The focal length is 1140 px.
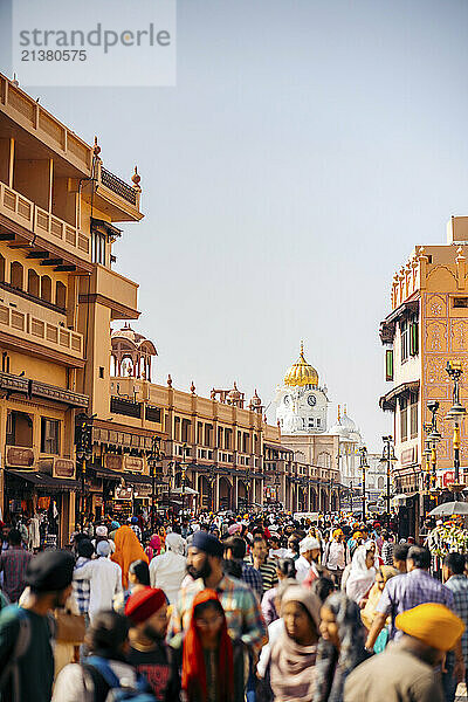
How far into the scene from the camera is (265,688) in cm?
979

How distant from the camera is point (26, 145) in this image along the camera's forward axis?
1304 inches

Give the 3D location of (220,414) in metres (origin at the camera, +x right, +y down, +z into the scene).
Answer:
(-0.91, 4.31, 77.31)

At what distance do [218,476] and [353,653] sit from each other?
70045 mm

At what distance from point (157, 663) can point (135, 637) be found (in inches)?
8.1

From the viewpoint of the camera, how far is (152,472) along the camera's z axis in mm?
46375

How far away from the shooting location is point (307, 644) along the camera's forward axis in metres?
7.26

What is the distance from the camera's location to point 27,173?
34656mm

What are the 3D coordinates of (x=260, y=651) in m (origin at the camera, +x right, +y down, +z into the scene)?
(0.21, 2.37, 9.05)

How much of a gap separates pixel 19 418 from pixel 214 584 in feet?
84.1

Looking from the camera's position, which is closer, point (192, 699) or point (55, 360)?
point (192, 699)

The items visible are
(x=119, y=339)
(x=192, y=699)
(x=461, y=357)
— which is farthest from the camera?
(x=119, y=339)

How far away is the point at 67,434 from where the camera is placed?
3650cm

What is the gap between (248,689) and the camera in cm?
921

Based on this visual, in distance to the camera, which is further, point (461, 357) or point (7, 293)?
point (461, 357)

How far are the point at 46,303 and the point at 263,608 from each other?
1046 inches

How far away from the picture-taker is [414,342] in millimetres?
49812

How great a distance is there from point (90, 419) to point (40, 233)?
301 inches

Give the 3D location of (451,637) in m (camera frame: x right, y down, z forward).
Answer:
(1.08, 1.43, 5.70)

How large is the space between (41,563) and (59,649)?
1.53 metres

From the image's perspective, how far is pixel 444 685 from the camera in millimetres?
8727

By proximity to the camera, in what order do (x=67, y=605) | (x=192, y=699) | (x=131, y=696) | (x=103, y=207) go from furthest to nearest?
1. (x=103, y=207)
2. (x=67, y=605)
3. (x=192, y=699)
4. (x=131, y=696)

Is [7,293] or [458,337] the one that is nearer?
[7,293]
